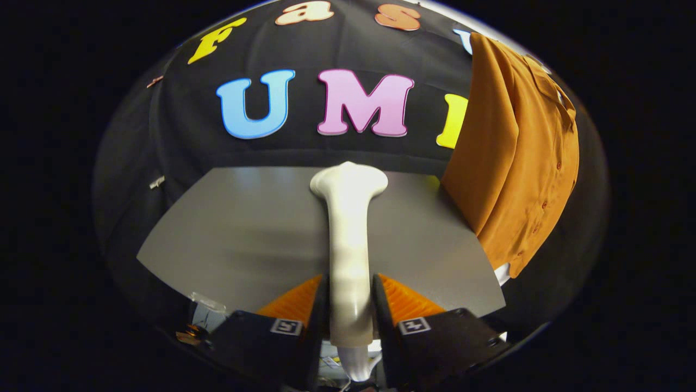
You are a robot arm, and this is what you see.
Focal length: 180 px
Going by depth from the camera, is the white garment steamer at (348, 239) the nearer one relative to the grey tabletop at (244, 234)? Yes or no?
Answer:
yes
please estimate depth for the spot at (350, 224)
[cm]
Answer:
17.4
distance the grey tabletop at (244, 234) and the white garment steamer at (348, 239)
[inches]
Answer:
5.2
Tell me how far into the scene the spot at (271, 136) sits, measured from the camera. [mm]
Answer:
554
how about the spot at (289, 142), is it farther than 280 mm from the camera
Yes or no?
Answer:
yes
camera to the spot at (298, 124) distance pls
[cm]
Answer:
54.8
